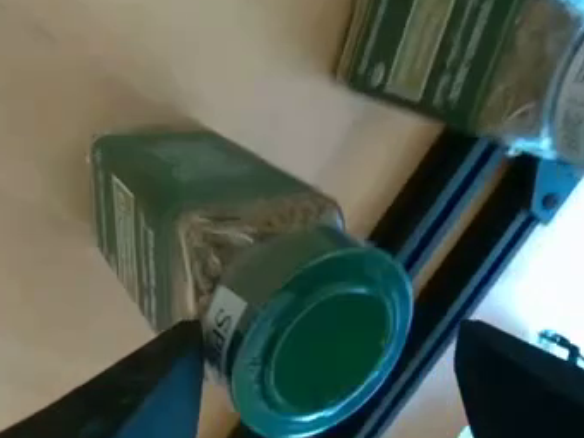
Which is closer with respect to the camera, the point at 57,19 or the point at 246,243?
the point at 246,243

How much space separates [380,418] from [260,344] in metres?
0.207

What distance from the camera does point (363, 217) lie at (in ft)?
0.801

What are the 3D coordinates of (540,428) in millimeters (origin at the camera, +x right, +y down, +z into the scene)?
(35, 30, 79)

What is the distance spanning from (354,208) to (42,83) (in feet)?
0.428

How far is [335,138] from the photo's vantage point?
8.72 inches

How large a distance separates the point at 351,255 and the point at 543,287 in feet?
0.843

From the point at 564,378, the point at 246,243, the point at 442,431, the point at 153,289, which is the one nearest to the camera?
the point at 564,378

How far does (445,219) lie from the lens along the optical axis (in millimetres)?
246

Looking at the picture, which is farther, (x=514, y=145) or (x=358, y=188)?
(x=358, y=188)

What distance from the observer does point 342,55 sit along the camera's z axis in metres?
0.207

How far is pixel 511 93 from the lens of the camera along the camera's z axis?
15.0 cm

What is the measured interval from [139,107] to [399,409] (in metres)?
0.201

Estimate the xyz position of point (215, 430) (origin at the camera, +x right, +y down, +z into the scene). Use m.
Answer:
(-0.035, 0.097, 0.249)

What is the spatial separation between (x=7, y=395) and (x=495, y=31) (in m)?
0.197

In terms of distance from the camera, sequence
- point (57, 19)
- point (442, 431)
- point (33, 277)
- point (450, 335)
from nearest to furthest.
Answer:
point (57, 19) < point (33, 277) < point (450, 335) < point (442, 431)

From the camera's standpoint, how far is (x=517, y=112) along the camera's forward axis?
5.86 inches

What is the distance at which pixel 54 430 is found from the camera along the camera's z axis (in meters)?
0.061

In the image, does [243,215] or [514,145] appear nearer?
[243,215]

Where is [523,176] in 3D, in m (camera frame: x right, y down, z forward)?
(0.108, -0.020, 0.265)

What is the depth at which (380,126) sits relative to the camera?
0.756 feet

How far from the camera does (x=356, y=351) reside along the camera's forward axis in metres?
0.116

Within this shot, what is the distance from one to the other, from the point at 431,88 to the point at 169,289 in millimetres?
98
